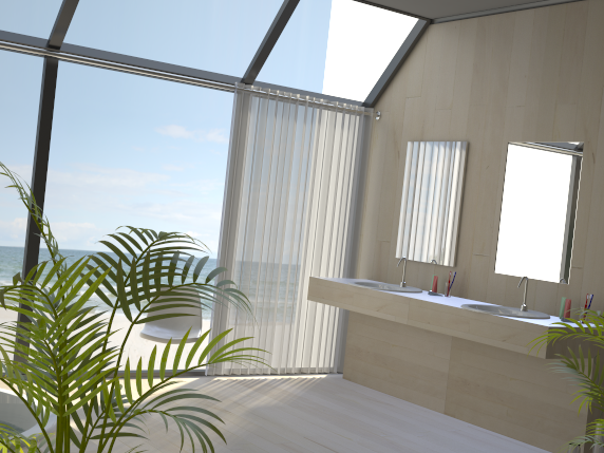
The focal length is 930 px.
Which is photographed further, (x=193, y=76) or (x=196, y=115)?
(x=196, y=115)

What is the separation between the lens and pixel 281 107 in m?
6.84

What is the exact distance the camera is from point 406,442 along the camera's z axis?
530cm

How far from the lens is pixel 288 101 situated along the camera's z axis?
686cm

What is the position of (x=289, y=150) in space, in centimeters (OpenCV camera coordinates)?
(-9, -56, 691)

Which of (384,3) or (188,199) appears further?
(188,199)

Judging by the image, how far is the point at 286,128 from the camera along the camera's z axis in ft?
22.5

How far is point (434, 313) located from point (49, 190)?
11.7 m

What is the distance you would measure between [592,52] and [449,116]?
132cm

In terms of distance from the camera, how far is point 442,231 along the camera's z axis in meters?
6.51

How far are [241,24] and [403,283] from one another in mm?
11360

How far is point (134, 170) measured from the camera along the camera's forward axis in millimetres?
16705

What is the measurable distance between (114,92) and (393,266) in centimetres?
1065

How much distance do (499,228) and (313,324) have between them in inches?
69.2

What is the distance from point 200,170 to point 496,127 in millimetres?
11297

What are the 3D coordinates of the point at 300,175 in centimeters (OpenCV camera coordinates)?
(-1, -37, 693)

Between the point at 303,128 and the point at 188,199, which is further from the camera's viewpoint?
the point at 188,199

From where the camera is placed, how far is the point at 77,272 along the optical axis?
2.29 m

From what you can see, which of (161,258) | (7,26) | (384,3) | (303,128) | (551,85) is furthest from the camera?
(7,26)

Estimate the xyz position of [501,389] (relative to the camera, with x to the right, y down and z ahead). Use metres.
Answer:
(1.24, 1.02, 5.75)

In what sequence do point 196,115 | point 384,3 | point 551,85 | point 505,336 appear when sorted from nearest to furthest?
point 505,336 < point 551,85 < point 384,3 < point 196,115

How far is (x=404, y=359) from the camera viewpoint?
6.58m

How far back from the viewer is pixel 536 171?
582 cm
